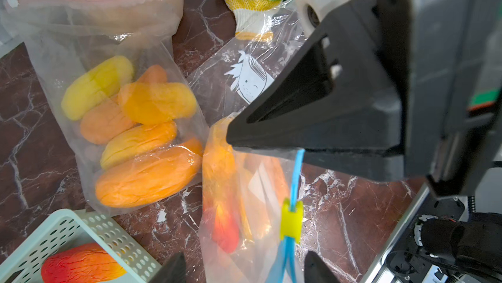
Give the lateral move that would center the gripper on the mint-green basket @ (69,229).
From here, 24.5 centimeters to the left.
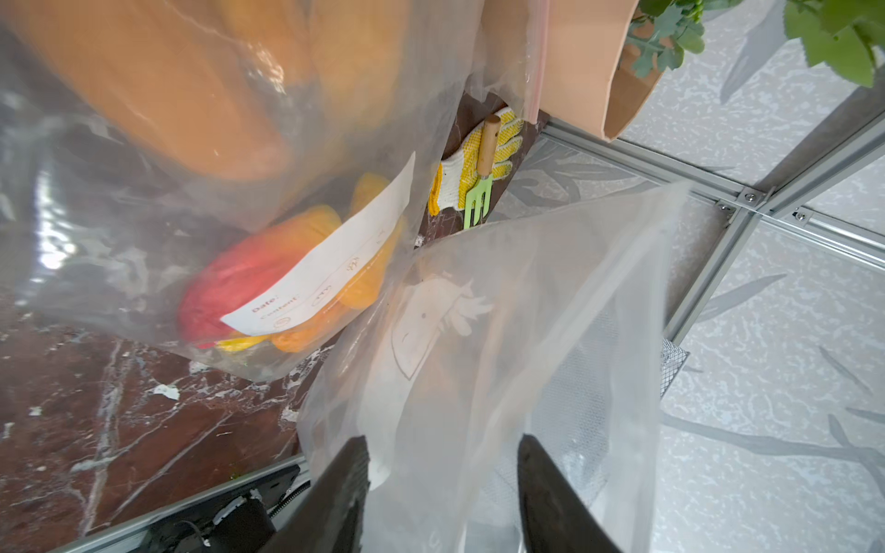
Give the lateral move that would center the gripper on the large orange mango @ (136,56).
From here, 11.9 centimeters to the left.
